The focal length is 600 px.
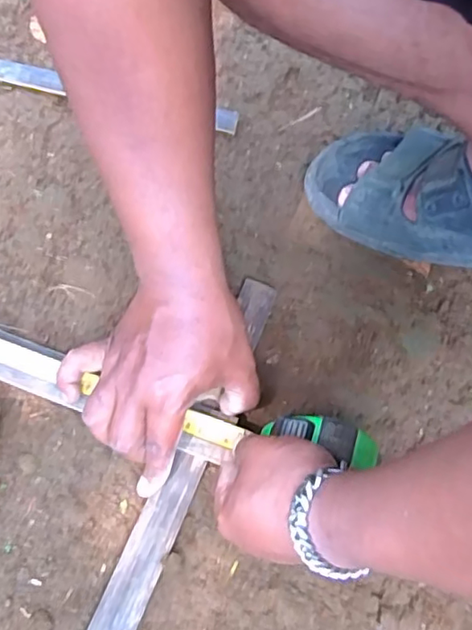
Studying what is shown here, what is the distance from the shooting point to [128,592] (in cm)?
38.2

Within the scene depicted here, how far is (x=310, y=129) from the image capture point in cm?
61.6

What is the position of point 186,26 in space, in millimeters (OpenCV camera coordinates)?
(-26, -149, 329)

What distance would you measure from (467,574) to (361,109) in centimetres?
50.8

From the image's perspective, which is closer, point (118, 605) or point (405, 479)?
point (405, 479)

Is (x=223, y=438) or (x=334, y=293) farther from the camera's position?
(x=334, y=293)

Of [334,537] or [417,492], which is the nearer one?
[417,492]

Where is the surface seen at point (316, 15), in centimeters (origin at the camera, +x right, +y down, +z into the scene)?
(4.6, -17.2, 36.7)

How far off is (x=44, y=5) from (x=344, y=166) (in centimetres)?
32.2

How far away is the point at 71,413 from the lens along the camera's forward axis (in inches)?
17.78

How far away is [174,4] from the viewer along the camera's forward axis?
12.61 inches

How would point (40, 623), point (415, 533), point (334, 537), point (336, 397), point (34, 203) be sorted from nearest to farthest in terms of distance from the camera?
point (415, 533) → point (334, 537) → point (40, 623) → point (336, 397) → point (34, 203)

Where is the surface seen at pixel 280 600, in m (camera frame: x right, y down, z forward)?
(0.030, 0.194, 0.395)

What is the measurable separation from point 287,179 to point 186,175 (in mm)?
244

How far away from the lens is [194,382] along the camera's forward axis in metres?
0.39

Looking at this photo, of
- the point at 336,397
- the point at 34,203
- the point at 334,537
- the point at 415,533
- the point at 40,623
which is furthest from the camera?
the point at 34,203

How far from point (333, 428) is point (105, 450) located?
0.17 meters

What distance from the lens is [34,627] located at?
37.3cm

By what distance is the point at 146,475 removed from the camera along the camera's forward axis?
0.42 m

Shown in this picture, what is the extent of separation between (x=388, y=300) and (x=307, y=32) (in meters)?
0.23

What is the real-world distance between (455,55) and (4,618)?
456 millimetres

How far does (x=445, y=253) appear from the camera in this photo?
1.706ft

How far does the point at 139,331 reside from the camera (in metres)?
0.40
